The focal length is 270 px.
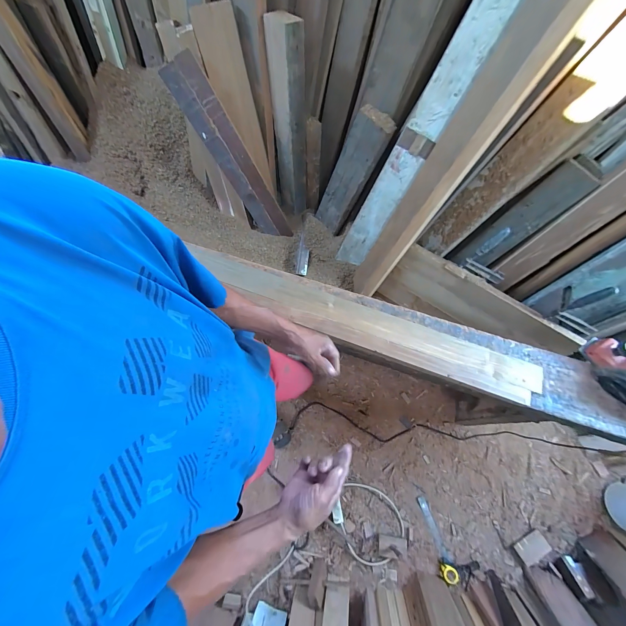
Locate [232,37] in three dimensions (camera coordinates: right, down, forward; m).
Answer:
(-0.251, -0.860, 0.854)

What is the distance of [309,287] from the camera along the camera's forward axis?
33.53 inches

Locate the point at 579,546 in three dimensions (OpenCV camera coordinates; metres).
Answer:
(1.053, 0.920, 1.077)

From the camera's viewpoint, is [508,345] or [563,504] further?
[563,504]

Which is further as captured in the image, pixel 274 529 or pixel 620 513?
pixel 620 513

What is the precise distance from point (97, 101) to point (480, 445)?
226.2cm

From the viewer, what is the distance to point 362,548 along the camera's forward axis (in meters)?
1.136

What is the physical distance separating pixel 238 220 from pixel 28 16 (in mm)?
991

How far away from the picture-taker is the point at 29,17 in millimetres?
1004

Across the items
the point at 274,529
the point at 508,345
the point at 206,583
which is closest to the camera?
the point at 206,583

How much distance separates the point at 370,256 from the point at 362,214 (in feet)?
0.609

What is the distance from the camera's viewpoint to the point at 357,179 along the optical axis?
3.452ft

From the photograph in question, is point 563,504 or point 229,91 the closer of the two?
point 229,91

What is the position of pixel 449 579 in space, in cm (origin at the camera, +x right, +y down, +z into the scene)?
(54.0, 105.3, 108.1)

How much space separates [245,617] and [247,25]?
205.4 centimetres

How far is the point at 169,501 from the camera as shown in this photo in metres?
0.248

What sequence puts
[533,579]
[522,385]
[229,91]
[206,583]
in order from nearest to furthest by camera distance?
[206,583], [522,385], [229,91], [533,579]

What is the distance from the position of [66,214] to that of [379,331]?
707 millimetres

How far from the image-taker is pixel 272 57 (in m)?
0.860

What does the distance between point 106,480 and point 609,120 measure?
50.25 inches

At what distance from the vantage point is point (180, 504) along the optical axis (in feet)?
0.858

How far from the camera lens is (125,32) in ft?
3.289

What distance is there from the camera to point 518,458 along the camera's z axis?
121.1cm
